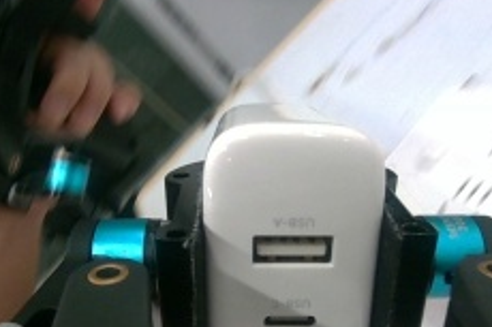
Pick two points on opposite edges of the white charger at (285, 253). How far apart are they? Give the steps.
Real span ≈ 3.2 cm
Opposite edges: (206, 245), (372, 263)
Apparent span = sqrt((372 - 206)^2 + (263 - 245)^2) = 167 px
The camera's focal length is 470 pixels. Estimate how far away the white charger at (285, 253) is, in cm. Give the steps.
Distance from the camera = focal length * real span / apparent span = 470 * 3.2 / 167 = 9.0 cm
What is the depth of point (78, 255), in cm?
8.9
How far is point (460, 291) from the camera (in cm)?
7.5
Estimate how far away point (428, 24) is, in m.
0.36
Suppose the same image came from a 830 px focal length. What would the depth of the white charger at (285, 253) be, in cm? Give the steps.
Distance from the camera = focal length * real span / apparent span = 830 * 3.2 / 167 = 15.9 cm
